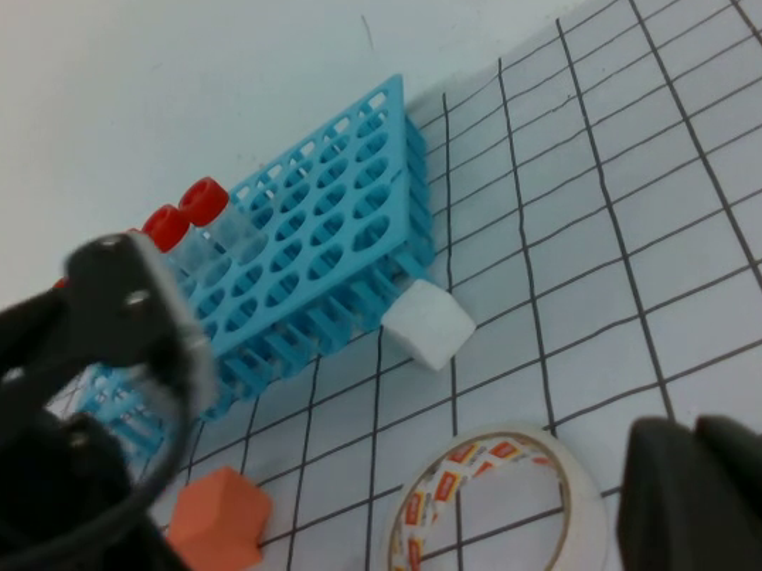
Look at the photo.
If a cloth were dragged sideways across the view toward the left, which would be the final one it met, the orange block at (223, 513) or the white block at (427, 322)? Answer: the orange block
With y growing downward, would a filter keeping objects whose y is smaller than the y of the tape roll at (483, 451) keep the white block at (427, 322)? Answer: yes
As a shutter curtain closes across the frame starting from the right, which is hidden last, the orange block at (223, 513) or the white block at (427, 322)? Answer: the orange block
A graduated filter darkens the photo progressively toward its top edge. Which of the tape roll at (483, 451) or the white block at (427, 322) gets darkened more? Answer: the white block
